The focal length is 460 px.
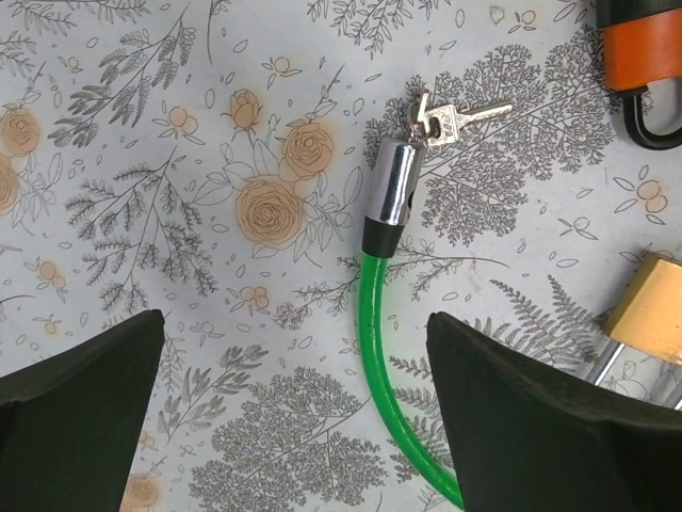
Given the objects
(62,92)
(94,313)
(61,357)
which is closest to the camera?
(61,357)

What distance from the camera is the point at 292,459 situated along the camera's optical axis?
29.9 cm

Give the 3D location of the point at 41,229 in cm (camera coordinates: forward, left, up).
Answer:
(27.4, 19.0, 1.7)

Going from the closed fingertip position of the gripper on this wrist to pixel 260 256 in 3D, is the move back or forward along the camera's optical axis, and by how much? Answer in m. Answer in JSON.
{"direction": "forward", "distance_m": 0.113}

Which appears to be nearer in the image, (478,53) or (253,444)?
(478,53)

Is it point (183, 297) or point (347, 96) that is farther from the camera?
point (183, 297)

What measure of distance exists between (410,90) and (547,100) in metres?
0.063

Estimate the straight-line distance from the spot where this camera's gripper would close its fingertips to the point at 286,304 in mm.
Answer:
121

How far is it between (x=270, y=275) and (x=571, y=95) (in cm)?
17.6

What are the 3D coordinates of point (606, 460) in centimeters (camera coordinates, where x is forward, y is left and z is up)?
(6.5, -3.6, -2.8)

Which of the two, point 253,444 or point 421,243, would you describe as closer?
point 421,243

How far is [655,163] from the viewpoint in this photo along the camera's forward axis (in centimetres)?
22.5

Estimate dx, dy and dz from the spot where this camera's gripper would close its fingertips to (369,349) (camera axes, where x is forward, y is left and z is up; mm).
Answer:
(109, -30, -32)

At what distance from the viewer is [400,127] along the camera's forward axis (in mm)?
232

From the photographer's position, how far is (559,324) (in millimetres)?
252

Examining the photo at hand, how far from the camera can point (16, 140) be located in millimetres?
258

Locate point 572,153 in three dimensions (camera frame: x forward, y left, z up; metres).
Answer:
(0.227, -0.109, 0.049)

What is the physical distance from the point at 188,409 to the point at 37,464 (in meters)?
0.240

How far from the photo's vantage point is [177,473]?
1.038 ft

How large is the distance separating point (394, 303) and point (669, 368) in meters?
0.145

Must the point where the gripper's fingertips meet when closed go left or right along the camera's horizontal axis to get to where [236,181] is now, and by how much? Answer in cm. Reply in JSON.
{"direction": "left", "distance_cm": 4.3}

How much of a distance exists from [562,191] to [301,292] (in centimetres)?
14.4

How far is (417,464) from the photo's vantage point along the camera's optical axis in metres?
0.274

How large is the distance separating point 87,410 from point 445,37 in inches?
8.31

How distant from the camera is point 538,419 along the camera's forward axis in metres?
0.083

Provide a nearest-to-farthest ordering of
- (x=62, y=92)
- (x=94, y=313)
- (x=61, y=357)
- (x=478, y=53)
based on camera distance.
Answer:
(x=61, y=357), (x=478, y=53), (x=62, y=92), (x=94, y=313)

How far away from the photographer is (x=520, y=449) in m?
0.089
